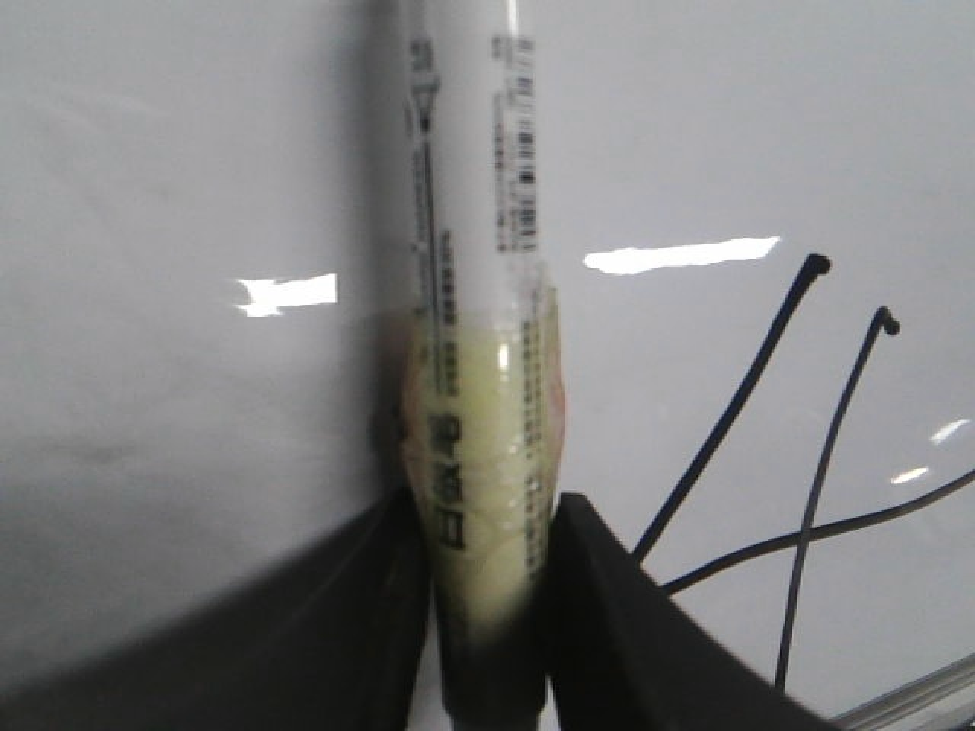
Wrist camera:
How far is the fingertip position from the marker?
0.033 m
